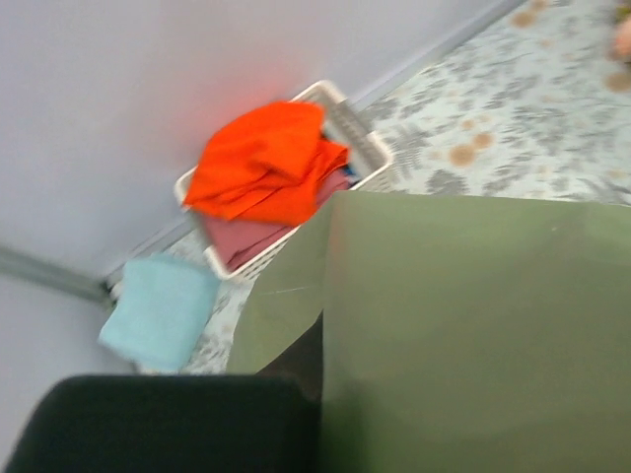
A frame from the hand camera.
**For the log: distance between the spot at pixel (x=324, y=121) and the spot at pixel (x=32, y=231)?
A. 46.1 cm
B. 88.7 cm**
A

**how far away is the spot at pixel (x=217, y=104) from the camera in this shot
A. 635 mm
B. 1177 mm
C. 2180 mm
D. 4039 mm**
A

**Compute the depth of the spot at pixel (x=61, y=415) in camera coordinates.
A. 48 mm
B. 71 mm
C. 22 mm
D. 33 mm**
D

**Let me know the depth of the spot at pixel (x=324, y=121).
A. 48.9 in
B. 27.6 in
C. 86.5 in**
B

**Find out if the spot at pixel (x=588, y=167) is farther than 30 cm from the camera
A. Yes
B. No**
A

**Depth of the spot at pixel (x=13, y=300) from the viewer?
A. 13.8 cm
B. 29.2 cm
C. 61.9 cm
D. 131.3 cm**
C

